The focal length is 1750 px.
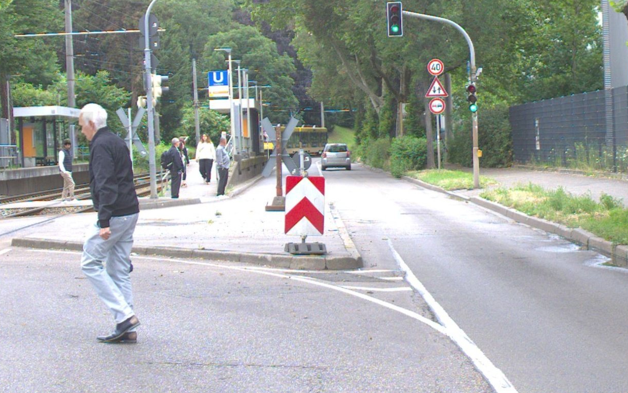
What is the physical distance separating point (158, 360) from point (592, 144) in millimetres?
46212

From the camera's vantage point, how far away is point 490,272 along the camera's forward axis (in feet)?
70.0

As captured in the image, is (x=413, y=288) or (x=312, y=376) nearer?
(x=312, y=376)

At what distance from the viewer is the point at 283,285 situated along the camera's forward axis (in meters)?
18.9

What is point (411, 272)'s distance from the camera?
2129cm

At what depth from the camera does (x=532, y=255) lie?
24.0 m

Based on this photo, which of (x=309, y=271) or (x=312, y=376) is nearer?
(x=312, y=376)

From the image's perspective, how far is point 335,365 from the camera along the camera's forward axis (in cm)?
1209

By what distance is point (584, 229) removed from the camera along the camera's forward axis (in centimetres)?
2815

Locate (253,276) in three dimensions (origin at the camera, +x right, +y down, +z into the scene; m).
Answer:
(-0.69, 0.90, 19.91)

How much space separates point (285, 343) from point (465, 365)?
1769 millimetres

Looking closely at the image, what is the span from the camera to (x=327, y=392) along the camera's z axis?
427 inches

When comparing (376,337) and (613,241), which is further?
(613,241)

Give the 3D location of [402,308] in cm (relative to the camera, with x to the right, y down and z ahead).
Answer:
(83, 104, 1646)

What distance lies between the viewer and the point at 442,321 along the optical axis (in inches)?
605

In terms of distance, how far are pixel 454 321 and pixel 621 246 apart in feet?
32.6

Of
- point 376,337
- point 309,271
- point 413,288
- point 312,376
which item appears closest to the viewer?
point 312,376

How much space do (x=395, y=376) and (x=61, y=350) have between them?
9.03ft

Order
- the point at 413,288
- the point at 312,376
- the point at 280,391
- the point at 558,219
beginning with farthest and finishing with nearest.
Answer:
the point at 558,219 → the point at 413,288 → the point at 312,376 → the point at 280,391

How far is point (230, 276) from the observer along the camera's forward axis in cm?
1987

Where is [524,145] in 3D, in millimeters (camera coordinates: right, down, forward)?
(9182, -2180, 76292)

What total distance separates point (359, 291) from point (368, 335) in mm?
4225

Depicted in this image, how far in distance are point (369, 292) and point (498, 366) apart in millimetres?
5782
